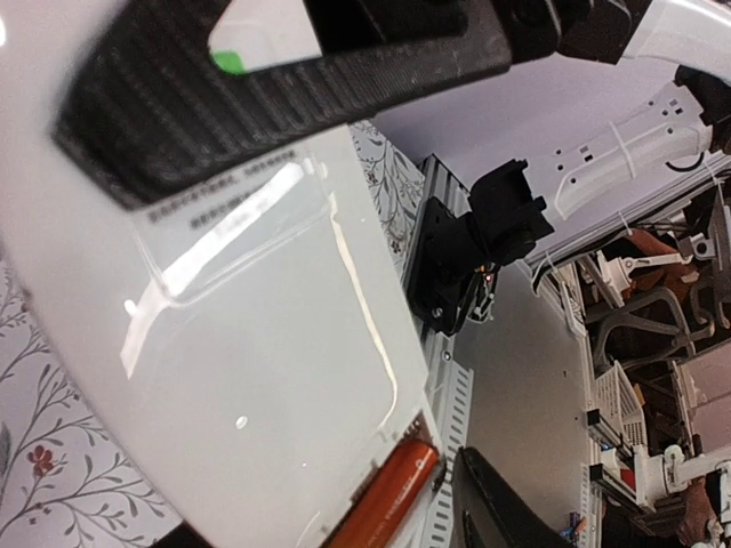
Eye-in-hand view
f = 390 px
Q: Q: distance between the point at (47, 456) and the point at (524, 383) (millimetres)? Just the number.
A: 528
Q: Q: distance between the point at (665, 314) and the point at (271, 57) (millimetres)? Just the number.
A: 1764
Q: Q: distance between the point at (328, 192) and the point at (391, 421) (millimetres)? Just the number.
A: 44
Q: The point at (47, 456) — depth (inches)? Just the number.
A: 5.5
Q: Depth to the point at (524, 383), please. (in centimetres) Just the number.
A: 49.2
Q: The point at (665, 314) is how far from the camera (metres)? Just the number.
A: 1.264
